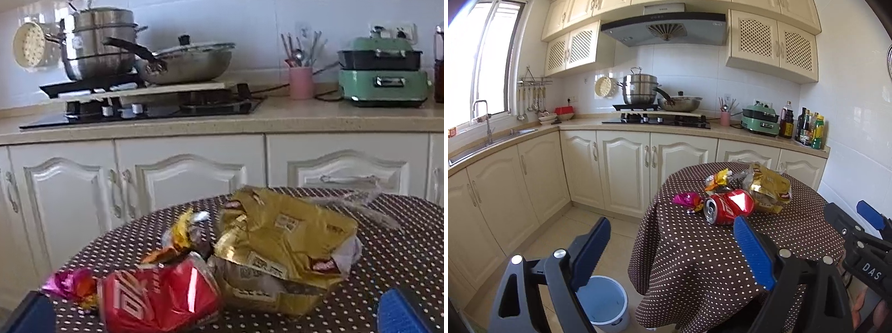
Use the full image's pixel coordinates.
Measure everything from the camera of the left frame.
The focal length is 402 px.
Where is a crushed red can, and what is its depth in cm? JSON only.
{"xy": [159, 301], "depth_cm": 33.6}
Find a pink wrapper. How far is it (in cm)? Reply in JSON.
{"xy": [68, 282], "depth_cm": 35.7}
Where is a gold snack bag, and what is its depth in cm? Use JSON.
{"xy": [279, 256], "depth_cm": 33.7}
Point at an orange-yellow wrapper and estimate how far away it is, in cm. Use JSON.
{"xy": [182, 234], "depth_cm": 43.8}
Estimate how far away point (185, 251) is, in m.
0.448
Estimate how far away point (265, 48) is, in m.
1.437
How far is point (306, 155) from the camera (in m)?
0.953
